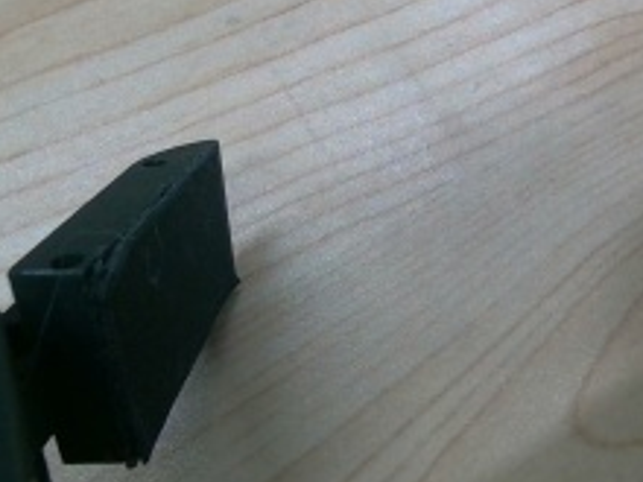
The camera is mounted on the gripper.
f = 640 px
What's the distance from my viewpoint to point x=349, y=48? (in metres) I'd estimate 0.119 m.
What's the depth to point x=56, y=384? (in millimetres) 67 mm.
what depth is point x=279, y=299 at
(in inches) Point x=279, y=299 sits about 4.1 in away.
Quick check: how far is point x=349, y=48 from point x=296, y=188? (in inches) About 1.2 in apart.
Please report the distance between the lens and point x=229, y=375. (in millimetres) 101 mm from the camera.
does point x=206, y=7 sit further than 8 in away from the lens no
